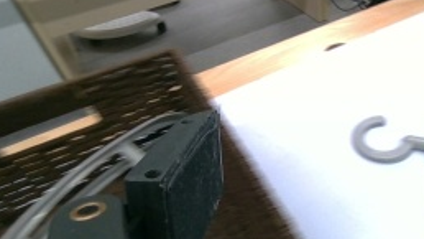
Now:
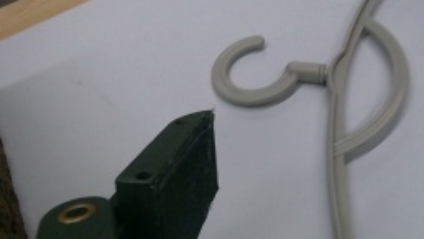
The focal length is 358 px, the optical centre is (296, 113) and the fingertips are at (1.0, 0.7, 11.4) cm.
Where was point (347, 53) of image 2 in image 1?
out of view
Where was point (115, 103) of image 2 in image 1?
[287, 151]
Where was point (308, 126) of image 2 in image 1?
[423, 177]
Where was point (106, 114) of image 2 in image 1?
[282, 158]
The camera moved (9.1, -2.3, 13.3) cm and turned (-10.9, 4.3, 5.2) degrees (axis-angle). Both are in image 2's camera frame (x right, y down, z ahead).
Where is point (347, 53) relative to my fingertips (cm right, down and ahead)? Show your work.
In image 1: out of view, so can't triangulate
Depth ≈ 25.0 cm
Right of the camera = (x − centre x) × depth ÷ focal length = (347 − 296) × 25.0 ÷ 358 = 3.6 cm
Down from the camera = (y − centre y) × depth ÷ focal length = (53 − 113) × 25.0 ÷ 358 = -4.2 cm
From the fingertips = (right, down, depth) − fingertips = (3.6, -4.2, 25.0) − (1.0, 0.7, 11.4) = (2.6, -4.9, 13.6) cm
If I closed now, would that point be between the fingertips? no
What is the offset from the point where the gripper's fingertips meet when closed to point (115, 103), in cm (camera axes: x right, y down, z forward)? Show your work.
In image 1: (287, 151)
Lens distortion: small
Without the rotation = (287, 151) rotated by (10.9, -4.3, -5.2) degrees = (260, 85)
Shift in x = 260 − 115 = 145 px
Pixels from centre = 260 − 296 = -36 px
Depth = (focal length × move right − pixels from centre × move ahead) ÷ shift = (358 × 9.1 − (-36) × 13.3) ÷ 145 = (3257.8 − (-478.8)) ÷ 145 = 3736.6 ÷ 145 = 25.8 cm
Right of the camera = (x − centre x) × depth ÷ focal length = (115 − 296) × 25.8 ÷ 358 = -13.0 cm
Down from the camera = (y − centre y) × depth ÷ focal length = (103 − 113) × 25.8 ÷ 358 = -0.7 cm
From the fingertips = (right, down, depth) − fingertips = (-13.0, -0.7, 25.8) − (1.0, 0.7, 11.4) = (-14.0, -1.4, 14.4) cm
If I closed now, would that point be between the fingertips? no
